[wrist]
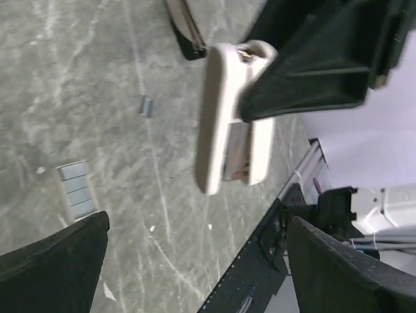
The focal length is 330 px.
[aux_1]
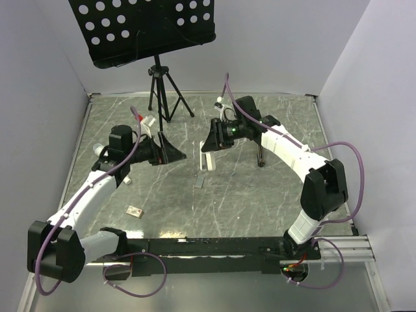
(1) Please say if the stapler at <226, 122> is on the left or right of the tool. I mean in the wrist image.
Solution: right
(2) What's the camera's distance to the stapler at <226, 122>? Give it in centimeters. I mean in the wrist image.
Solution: 19.6 centimeters
